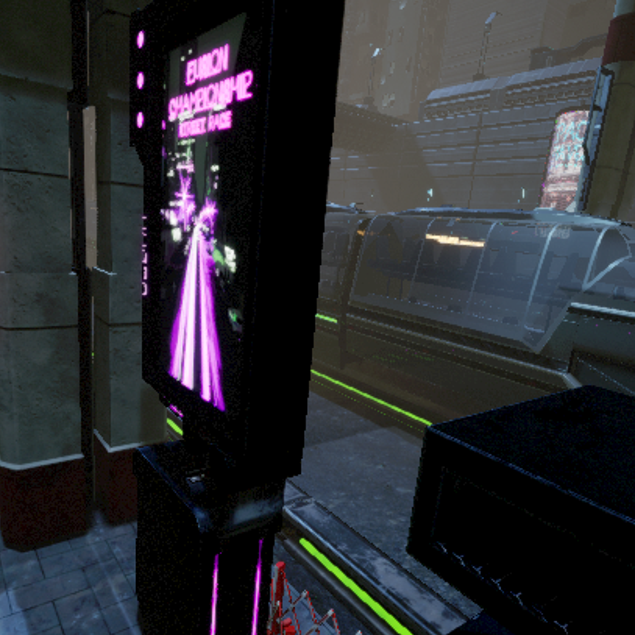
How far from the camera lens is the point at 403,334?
13929 mm

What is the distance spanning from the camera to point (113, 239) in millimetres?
6243

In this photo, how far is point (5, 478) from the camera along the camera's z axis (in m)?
5.98

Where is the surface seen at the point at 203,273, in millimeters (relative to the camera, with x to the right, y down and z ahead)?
(-880, -324, 3823)

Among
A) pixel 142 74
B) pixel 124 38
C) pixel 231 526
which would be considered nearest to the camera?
pixel 231 526

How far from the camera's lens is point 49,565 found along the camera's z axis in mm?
5985

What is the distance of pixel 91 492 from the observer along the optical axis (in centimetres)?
707

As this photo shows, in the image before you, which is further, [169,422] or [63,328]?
[169,422]

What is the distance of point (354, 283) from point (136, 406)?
9.46 metres

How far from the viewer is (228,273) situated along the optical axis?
11.5ft

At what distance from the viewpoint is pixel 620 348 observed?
975 centimetres

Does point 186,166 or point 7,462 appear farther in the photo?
point 7,462

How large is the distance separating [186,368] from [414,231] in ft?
109

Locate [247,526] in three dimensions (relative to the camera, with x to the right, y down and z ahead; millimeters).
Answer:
(-528, 1571, 3611)

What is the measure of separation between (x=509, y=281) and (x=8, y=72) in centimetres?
1015

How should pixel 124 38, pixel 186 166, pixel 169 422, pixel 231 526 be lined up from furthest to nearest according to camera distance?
pixel 169 422 > pixel 124 38 > pixel 186 166 > pixel 231 526

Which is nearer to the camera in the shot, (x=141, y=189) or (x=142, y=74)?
(x=142, y=74)

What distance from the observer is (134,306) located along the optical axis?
6.52m

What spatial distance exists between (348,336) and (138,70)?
39.1ft

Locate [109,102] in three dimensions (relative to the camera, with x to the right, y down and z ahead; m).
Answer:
(-2.46, -2.52, 5.97)

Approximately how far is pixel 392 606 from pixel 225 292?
533 cm

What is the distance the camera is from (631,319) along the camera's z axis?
960 centimetres

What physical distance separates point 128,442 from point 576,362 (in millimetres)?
8829
